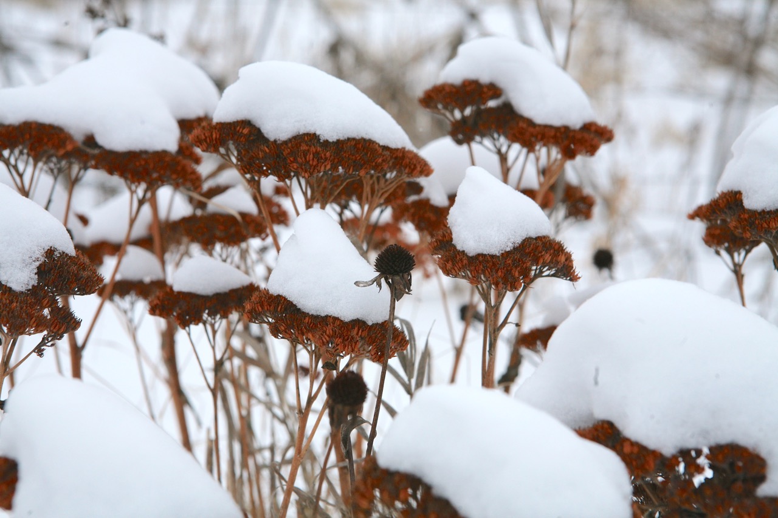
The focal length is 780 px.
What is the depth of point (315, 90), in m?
0.363
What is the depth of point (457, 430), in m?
0.252
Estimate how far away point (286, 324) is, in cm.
31.7
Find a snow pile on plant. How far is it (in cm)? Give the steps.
Location: (305, 105)
Edges: (225, 89), (409, 139)
Span in the image = √((409 − 225)² + (139 − 89)²) = 191 px
True span ≈ 8.9 cm
Distance = focal length × true span ÷ span in the image = 780 × 8.9 ÷ 191 = 36.3 cm
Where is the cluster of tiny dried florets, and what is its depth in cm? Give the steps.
Location: (316, 165)
Edges: (191, 137), (428, 174)
Span in the image = √((428 − 191)² + (174 − 137)²) = 240 px
True span ≈ 11.1 cm
Distance = focal length × true span ÷ span in the image = 780 × 11.1 ÷ 240 = 36.1 cm
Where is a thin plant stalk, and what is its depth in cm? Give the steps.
Location: (383, 371)
Edges: (369, 455), (394, 284)
Span in the image = √((394 − 369)² + (455 − 284)²) = 173 px
True span ≈ 7.0 cm
Distance = focal length × true span ÷ span in the image = 780 × 7.0 ÷ 173 = 31.6 cm
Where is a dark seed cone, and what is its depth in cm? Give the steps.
Location: (345, 398)
Edges: (335, 430), (353, 371)
Span in the image = √((353 − 335)² + (430 − 371)²) = 62 px
True span ≈ 2.3 cm
Distance = focal length × true span ÷ span in the image = 780 × 2.3 ÷ 62 = 28.9 cm
